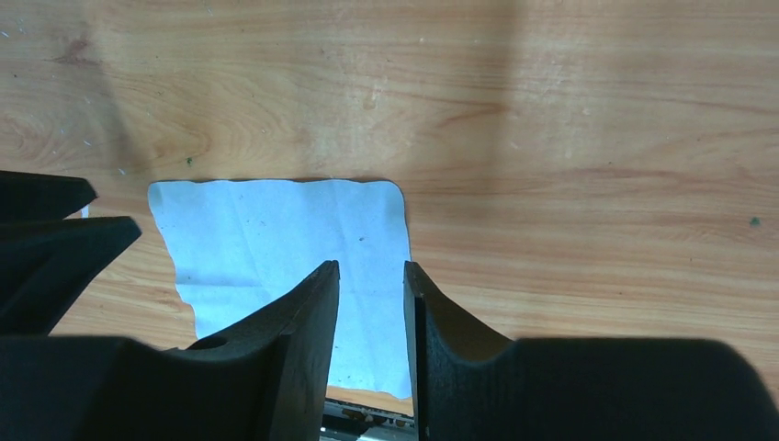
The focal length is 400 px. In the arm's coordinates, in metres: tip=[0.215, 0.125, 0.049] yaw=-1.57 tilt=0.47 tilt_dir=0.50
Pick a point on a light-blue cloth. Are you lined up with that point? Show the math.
Light-blue cloth: pixel (253, 231)
Where the gripper would land: (391, 228)
Error right in the image ≈ -0.072 m
Error up in the image ≈ -0.011 m
Image right, in the arm's axes = (cos(yaw), sin(yaw)) = (cos(-1.57), sin(-1.57)) = (0.001, -1.000)
Image up, in the arm's axes = (-sin(yaw), cos(yaw)) = (1.000, 0.001)
Move = error right × image right + error up × image up = -0.072 × (0.001, -1.000) + (-0.011) × (1.000, 0.001) = (-0.011, 0.072) m
Target = tip + move = (0.215, 0.125) + (-0.011, 0.072) = (0.204, 0.197) m
Length of the move = √((-0.011)² + 0.072²) = 0.073 m
Lined up (within 0.02 m)? 0.073 ≥ 0.02, so no
